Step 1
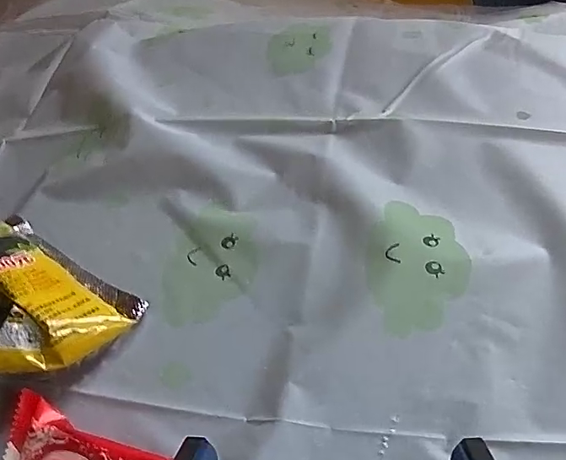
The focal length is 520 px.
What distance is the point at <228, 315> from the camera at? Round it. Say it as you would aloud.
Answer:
twenty-two centimetres
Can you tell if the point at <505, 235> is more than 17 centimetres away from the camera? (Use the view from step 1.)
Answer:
yes
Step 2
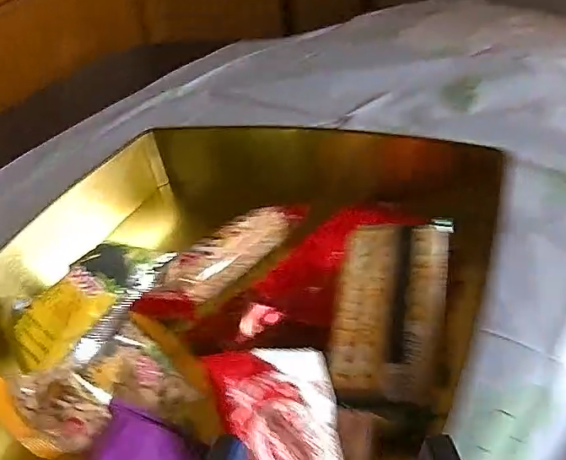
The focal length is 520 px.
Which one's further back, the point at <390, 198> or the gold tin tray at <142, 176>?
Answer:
the gold tin tray at <142, 176>
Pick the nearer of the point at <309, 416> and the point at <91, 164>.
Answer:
the point at <309, 416>
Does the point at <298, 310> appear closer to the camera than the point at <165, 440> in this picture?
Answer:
no
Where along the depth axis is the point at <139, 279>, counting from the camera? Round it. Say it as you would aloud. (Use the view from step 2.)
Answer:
twenty-eight centimetres
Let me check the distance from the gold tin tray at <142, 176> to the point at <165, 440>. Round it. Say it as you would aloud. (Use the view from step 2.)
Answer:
twenty-seven centimetres
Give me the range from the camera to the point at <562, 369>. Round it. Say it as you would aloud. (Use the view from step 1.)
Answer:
eighteen centimetres
